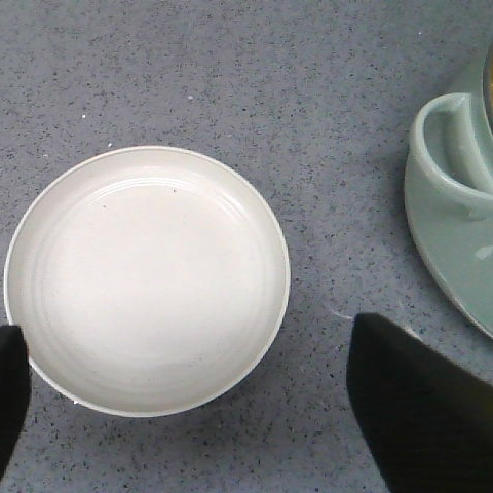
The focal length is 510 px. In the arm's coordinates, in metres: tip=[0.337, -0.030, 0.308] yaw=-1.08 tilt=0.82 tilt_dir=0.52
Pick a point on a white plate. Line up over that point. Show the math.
White plate: pixel (148, 271)
Spot straight below the gripper: (190, 427)
Gap right in the picture ~ -0.029 m
Gap up in the picture ~ 0.103 m
Picture right, in the arm's axes = (cos(yaw), sin(yaw)) = (cos(-1.08), sin(-1.08)) = (0.471, -0.882)
Picture up, in the arm's axes = (-sin(yaw), cos(yaw)) = (0.882, 0.471)
Move = gap right * picture right + gap up * picture up = -0.029 * (0.471, -0.882) + 0.103 * (0.882, 0.471) = (0.077, 0.074) m
New position = tip + move = (0.337, -0.030) + (0.077, 0.074) = (0.414, 0.044) m
Distance to move = sqrt(0.077**2 + 0.074**2) = 0.107 m
Already lined up (within 0.02 m)? 0.107 >= 0.02, so no
